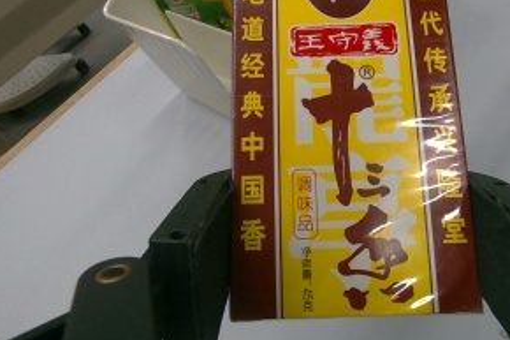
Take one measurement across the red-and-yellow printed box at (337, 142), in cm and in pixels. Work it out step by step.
True span ≈ 5.1 cm
Edge pixels: (234, 142), (461, 142)
Span in pixels = 461 - 234 = 227 px
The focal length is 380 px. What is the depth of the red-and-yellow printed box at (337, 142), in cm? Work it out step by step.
Depth = focal length × true span / span in pixels = 380 × 5.1 / 227 = 8.5 cm
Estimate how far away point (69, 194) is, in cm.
31.6
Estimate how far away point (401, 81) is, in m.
0.088
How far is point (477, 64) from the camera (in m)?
0.259
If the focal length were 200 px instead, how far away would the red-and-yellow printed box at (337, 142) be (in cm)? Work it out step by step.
Depth = focal length × true span / span in pixels = 200 × 5.1 / 227 = 4.5 cm
